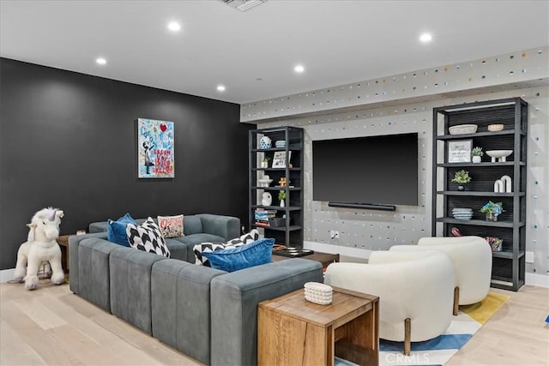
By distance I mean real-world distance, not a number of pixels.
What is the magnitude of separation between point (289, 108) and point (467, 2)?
3546 millimetres

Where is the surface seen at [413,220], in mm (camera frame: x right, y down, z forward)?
(1933, 527, 5273)

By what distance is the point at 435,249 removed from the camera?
3230 millimetres

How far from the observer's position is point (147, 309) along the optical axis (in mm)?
2799

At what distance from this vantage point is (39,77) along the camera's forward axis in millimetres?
4625

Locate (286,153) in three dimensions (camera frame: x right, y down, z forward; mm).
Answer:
(208, -502, 6316)

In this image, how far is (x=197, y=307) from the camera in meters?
2.36

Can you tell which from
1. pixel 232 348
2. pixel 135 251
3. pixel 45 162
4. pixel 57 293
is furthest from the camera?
pixel 45 162

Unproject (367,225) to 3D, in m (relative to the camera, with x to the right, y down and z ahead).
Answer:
(1.42, 0.64, 5.75)

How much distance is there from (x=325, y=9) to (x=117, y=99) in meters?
3.49

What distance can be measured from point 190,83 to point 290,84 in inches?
57.7

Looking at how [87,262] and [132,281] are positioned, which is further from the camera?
[87,262]

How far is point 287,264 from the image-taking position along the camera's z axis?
2.55m

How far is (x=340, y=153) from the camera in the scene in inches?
233

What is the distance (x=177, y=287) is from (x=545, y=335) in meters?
2.85

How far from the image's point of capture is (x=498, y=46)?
12.8ft

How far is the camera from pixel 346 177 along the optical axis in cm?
586

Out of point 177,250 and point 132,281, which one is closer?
point 132,281

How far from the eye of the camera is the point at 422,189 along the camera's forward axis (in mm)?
5184

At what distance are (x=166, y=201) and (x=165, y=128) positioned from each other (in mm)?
1129

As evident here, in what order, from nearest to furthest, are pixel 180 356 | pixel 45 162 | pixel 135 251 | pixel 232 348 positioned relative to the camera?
pixel 232 348 < pixel 180 356 < pixel 135 251 < pixel 45 162

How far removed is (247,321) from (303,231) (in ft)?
14.7
